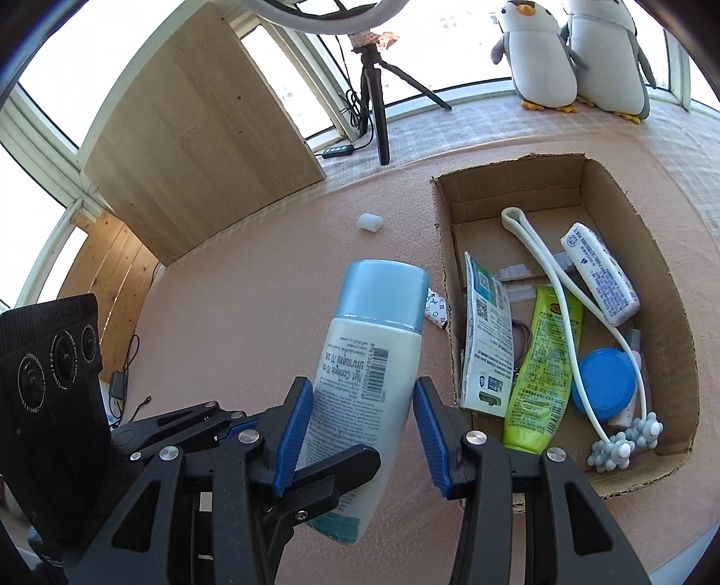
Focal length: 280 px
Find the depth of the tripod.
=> About 30.7 cm.
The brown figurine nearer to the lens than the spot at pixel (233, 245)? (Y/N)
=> I can't answer that: there isn't a brown figurine in the photo.
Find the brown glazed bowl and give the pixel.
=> I don't see any brown glazed bowl in this image.
